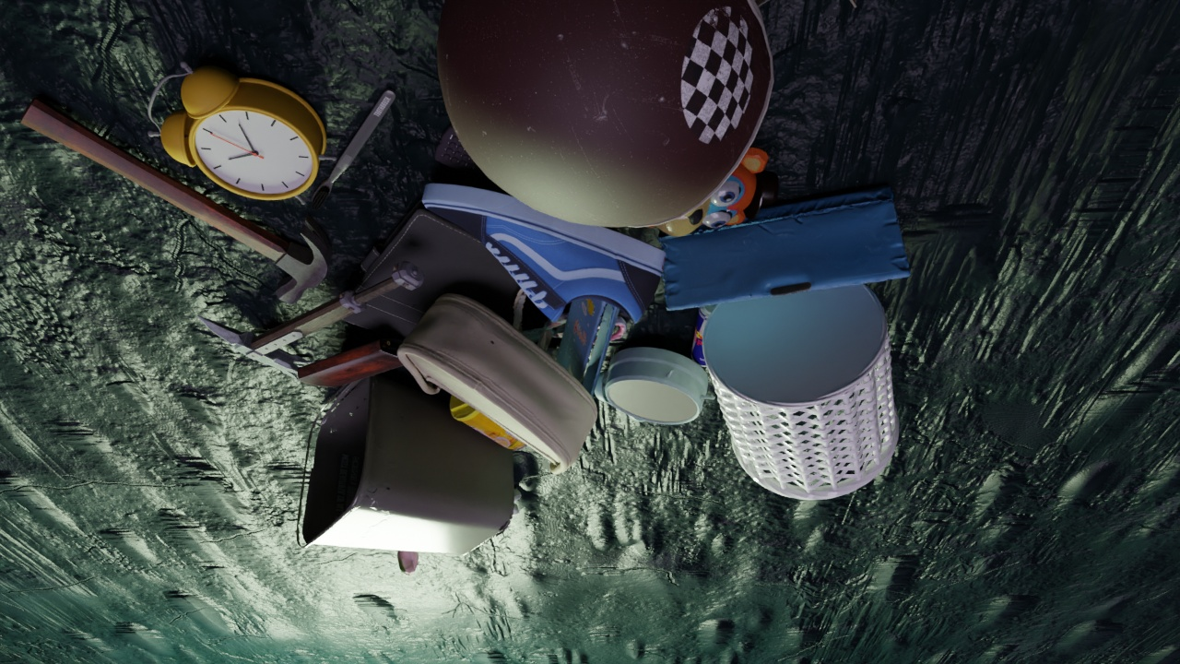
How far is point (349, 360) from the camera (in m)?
0.975
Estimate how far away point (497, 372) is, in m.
0.883
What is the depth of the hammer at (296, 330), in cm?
91.6
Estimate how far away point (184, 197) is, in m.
0.817
